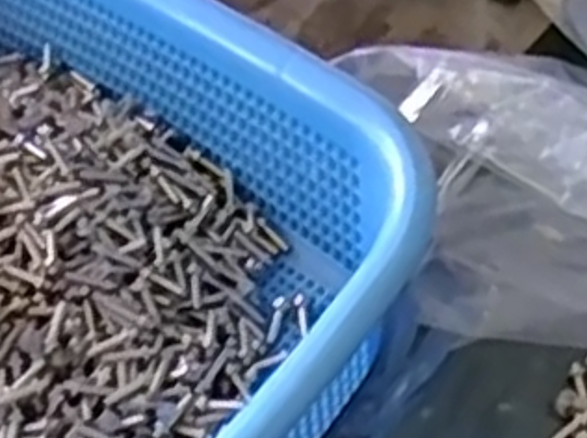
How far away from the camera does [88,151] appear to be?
14.77 inches

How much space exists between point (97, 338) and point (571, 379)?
138mm

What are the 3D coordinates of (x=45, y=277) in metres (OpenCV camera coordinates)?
(-0.073, 0.017, 0.346)

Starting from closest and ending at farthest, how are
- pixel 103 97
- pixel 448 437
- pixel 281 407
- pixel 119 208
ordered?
pixel 281 407
pixel 448 437
pixel 119 208
pixel 103 97

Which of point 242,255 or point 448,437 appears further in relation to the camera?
point 242,255

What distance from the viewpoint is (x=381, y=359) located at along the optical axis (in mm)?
336

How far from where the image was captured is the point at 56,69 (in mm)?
417

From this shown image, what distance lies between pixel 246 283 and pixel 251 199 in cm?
3.3

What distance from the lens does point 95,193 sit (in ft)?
1.186

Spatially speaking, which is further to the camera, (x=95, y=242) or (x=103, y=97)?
(x=103, y=97)

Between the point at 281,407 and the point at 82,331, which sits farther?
the point at 82,331

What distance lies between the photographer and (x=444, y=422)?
323 millimetres

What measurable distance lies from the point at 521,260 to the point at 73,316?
0.133m

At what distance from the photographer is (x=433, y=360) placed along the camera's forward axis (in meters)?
0.327

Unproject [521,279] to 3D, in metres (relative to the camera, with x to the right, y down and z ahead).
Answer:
(0.068, 0.018, 0.337)

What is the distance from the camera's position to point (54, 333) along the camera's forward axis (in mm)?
342

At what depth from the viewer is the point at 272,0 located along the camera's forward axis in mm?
424

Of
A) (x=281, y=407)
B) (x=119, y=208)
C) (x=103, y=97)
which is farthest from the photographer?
(x=103, y=97)

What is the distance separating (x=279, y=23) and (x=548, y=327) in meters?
0.156

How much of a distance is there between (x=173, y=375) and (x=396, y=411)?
6.5 centimetres

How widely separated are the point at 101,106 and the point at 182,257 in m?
0.072

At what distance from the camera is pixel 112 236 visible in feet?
1.159

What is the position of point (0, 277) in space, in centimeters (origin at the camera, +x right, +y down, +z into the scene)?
(-8.6, 1.7, 34.7)
